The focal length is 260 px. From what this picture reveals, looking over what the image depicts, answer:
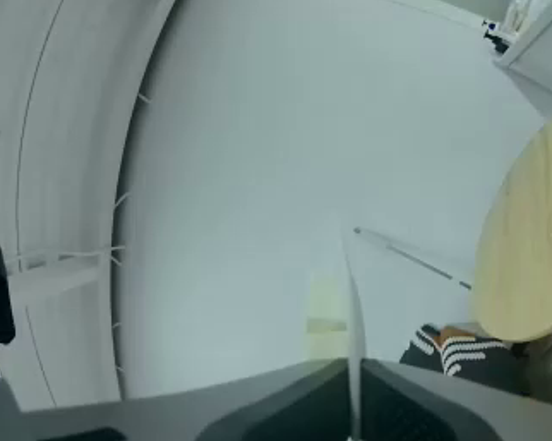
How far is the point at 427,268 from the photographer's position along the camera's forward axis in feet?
3.307

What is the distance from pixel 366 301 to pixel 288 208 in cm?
58.8

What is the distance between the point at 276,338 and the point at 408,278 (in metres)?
0.801

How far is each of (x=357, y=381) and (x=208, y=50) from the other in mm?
1748

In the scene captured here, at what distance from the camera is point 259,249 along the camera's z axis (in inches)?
53.80

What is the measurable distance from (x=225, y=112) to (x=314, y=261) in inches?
35.94

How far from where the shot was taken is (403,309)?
3.512 ft

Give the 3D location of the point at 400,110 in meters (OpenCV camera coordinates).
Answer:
(0.521, -0.503, 1.006)

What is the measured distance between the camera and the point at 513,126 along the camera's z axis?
0.781 metres

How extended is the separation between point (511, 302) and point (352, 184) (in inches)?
33.61

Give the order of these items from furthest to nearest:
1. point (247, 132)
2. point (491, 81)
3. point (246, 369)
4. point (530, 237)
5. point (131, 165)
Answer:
point (131, 165), point (246, 369), point (247, 132), point (491, 81), point (530, 237)

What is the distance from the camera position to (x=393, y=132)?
1.028 metres

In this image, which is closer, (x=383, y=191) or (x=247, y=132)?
(x=383, y=191)

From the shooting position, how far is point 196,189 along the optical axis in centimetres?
151.2

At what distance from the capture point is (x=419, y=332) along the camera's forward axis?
1.001m

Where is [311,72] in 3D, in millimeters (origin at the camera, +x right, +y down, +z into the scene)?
(134, -714, 1169)

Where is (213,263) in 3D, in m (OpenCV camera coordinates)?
(-0.359, 0.238, 1.509)

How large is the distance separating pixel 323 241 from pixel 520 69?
1.230 m

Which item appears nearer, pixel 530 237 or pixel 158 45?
pixel 530 237

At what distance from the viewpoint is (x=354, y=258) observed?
1155 mm

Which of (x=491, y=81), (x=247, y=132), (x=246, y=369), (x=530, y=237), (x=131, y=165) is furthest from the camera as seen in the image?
(x=131, y=165)

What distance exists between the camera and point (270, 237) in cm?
133.4

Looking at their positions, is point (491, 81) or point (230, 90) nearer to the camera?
point (491, 81)
